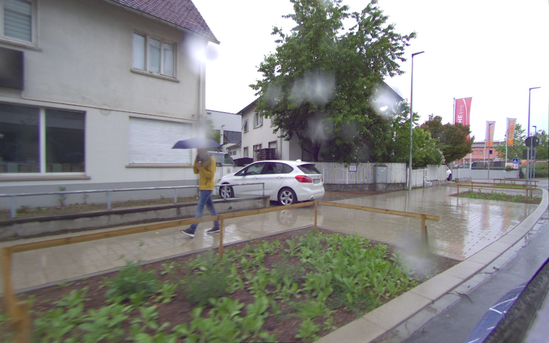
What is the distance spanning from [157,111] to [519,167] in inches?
2292

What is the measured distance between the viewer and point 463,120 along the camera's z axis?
900 inches

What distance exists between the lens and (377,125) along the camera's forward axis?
15.9 m

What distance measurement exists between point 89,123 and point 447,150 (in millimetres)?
26692

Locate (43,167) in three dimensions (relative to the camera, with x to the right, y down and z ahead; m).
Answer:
(-6.75, -0.02, 8.44)

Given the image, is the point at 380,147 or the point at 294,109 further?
the point at 294,109

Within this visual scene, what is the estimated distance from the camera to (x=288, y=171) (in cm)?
954

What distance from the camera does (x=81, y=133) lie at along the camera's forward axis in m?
9.07

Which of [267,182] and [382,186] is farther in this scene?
[382,186]

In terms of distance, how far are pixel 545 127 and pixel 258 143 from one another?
7772 centimetres

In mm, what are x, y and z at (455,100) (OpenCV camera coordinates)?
(18514, -6536, 28447)

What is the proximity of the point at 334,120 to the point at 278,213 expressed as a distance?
25.3 ft

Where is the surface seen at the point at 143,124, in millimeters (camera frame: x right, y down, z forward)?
(-4633, -1534, 10360)

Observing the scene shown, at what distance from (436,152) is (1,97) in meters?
23.0

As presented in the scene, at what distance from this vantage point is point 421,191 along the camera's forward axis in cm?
1967

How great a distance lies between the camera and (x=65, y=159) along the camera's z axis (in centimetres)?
880

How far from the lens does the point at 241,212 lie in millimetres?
8166

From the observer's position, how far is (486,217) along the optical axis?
27.9ft

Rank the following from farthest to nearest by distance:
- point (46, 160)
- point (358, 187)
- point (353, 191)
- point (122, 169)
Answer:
point (358, 187), point (353, 191), point (122, 169), point (46, 160)

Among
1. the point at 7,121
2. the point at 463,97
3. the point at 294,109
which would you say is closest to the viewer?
the point at 7,121

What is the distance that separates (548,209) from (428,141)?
11819mm

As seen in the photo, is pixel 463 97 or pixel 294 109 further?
pixel 463 97

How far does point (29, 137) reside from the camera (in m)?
8.20
